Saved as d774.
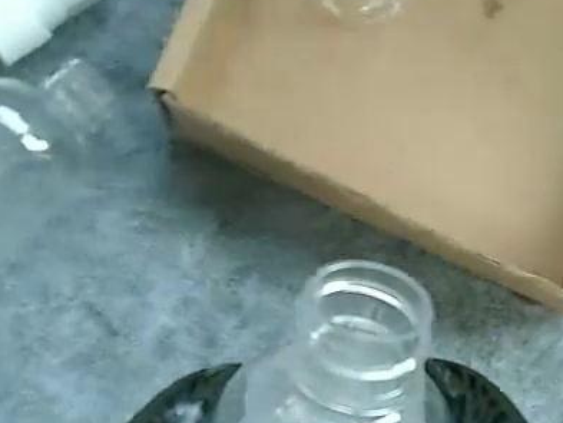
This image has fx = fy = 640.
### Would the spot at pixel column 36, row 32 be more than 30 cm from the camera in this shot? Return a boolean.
False

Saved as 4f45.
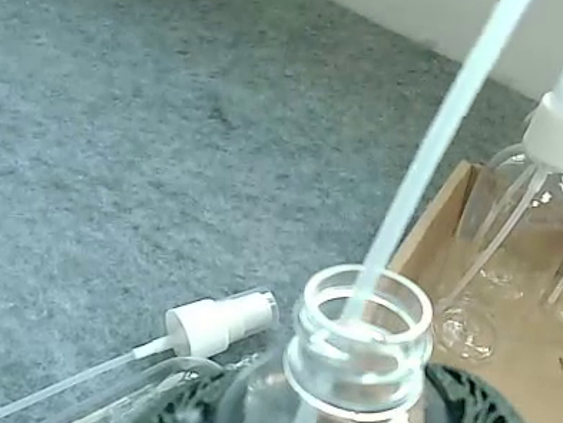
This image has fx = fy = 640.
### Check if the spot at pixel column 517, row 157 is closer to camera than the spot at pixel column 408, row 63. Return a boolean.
True

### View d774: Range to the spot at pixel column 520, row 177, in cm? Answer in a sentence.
The distance from the camera to the spot at pixel column 520, row 177 is 22.1 cm.

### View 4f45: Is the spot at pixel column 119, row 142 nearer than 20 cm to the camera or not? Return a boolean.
False

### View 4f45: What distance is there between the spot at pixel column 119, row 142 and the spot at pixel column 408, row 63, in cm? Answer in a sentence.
The real-world distance between the spot at pixel column 119, row 142 and the spot at pixel column 408, row 63 is approximately 22.8 cm.

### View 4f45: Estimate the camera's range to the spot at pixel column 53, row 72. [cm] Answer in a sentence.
Seen from the camera, the spot at pixel column 53, row 72 lies at a depth of 41.1 cm.

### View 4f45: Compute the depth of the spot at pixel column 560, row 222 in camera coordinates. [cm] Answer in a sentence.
The camera sees the spot at pixel column 560, row 222 at a depth of 23.3 cm.

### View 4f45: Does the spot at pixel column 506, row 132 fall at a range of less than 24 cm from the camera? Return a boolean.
False

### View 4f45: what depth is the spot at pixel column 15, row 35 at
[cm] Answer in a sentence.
Seen from the camera, the spot at pixel column 15, row 35 lies at a depth of 43.9 cm.

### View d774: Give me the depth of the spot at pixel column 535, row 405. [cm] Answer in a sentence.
Seen from the camera, the spot at pixel column 535, row 405 lies at a depth of 20.6 cm.

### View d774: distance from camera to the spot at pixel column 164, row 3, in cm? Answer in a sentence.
The spot at pixel column 164, row 3 has a depth from the camera of 22.4 cm.

